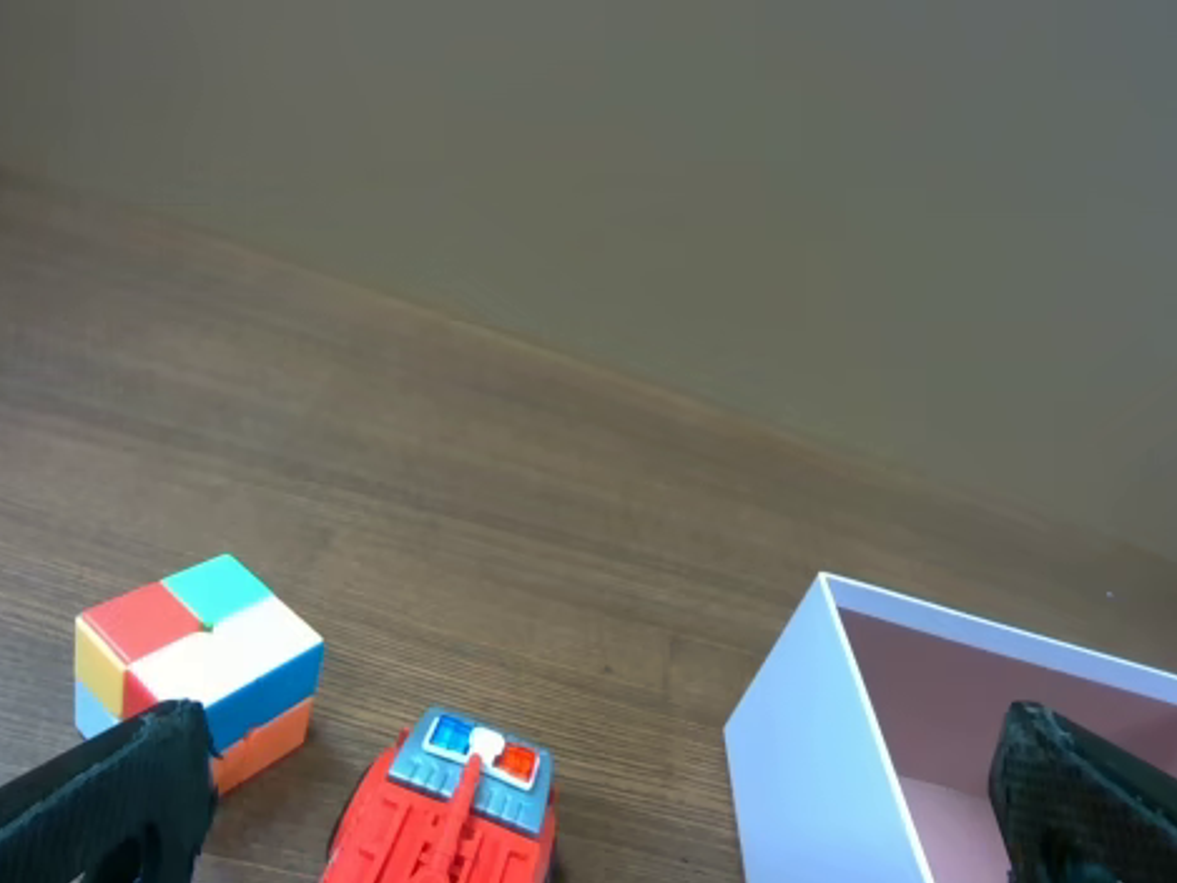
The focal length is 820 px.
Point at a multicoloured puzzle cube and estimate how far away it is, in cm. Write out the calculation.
Position in the image: (194, 638)
Edges: (83, 615), (310, 708)
Size in pixels = √((310 - 83)² + (708 - 615)²) = 245 px
Real size ≈ 7.1 cm
Depth = focal length × real size / size in pixels = 820 × 7.1 / 245 = 23.8 cm
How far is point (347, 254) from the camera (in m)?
0.59
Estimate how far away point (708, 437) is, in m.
0.58
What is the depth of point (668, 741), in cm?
33.0
